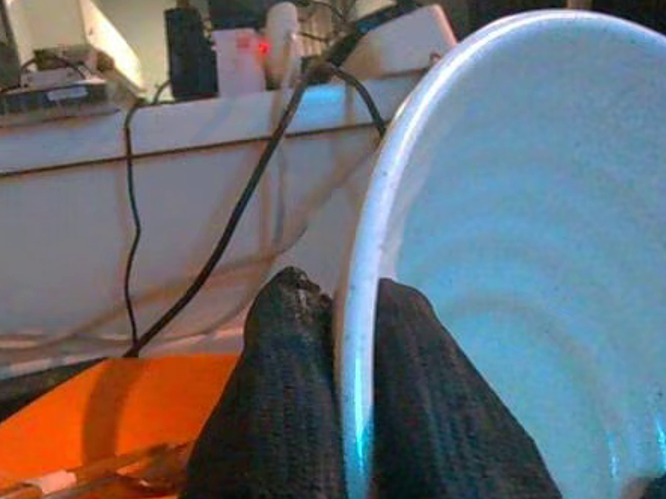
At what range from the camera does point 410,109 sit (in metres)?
0.086

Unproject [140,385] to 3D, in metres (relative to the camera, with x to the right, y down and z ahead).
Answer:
(-0.129, 0.092, 0.399)

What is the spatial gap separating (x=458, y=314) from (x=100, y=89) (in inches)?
14.68

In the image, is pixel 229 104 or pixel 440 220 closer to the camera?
pixel 440 220

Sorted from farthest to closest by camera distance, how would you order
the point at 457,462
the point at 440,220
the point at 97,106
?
the point at 97,106, the point at 440,220, the point at 457,462

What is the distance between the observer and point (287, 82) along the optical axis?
0.496 meters

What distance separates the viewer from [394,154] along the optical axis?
81 millimetres

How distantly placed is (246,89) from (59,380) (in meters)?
0.286

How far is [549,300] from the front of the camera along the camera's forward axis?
15.6 cm

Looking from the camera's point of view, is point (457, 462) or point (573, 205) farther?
point (573, 205)

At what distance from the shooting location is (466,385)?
6.7cm

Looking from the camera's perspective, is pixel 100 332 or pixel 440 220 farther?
pixel 100 332

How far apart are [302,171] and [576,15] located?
0.403 metres

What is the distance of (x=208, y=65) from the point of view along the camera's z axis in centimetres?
54.0

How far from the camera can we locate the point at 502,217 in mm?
144

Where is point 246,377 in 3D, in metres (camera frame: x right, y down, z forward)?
(-0.010, 0.014, 0.068)

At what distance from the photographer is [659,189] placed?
0.151m

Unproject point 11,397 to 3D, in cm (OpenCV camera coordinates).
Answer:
(-24.5, 11.3, 44.5)

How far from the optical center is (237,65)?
53.3 centimetres

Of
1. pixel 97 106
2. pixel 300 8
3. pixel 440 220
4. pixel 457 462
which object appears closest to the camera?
pixel 457 462

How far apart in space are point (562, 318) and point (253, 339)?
0.353ft

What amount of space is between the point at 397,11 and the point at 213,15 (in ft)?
0.552

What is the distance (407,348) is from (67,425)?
0.352m
